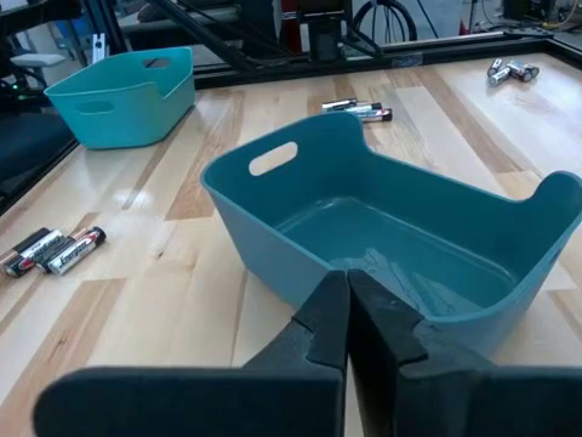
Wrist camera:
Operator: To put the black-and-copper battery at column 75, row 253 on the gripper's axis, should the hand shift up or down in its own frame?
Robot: down
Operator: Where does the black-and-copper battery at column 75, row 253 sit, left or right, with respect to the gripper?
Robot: left
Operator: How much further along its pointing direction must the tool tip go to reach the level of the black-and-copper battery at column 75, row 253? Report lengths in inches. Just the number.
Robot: 7.8
